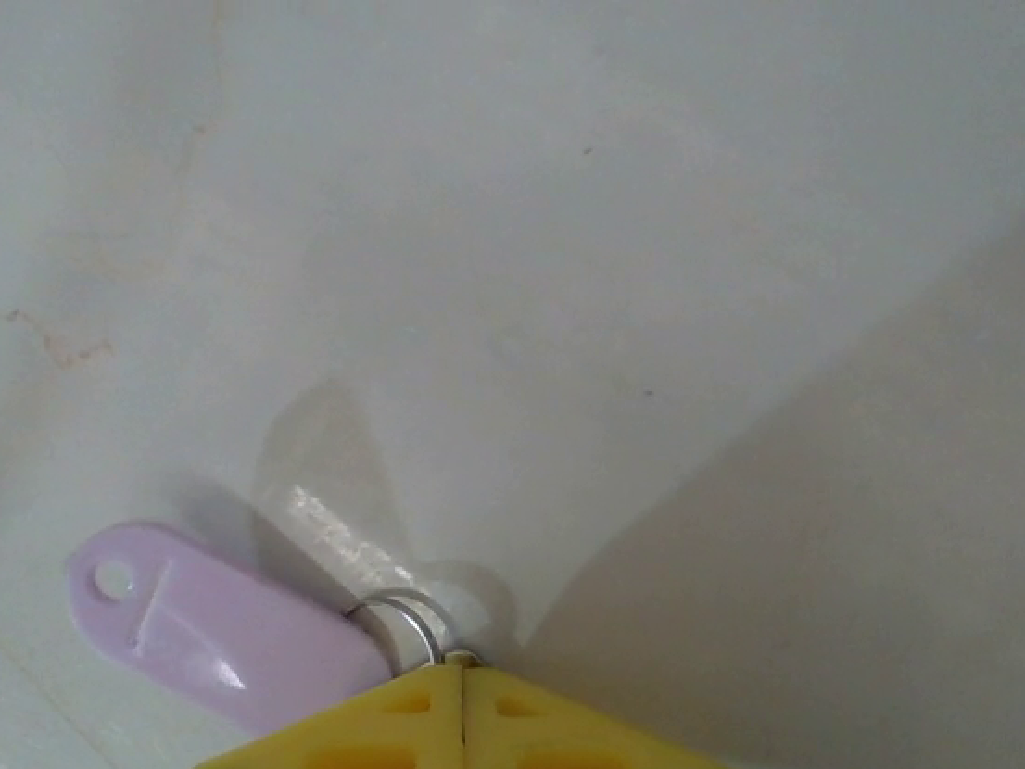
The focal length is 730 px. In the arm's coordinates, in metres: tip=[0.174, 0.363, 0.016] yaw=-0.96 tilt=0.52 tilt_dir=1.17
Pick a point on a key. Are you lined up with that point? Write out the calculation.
Key: pixel (221, 640)
Where the gripper would land: (477, 693)
Offset right in the picture ~ -0.040 m
Offset up in the picture ~ 0.004 m
Picture right, in the arm's axes = (cos(yaw), sin(yaw)) = (cos(-0.96), sin(-0.96)) = (0.574, -0.819)
Picture up, in the arm's axes = (-sin(yaw), cos(yaw)) = (0.819, 0.574)
Move = offset right * picture right + offset up * picture up = -0.040 * (0.574, -0.819) + 0.004 * (0.819, 0.574) = (-0.020, 0.035) m
Goal = tip + move = (0.174, 0.363) + (-0.020, 0.035) = (0.154, 0.398) m
Distance to move = sqrt((-0.020)**2 + 0.035**2) = 0.040 m
Lined up (within 0.02 m)? 0.040 >= 0.02, so no
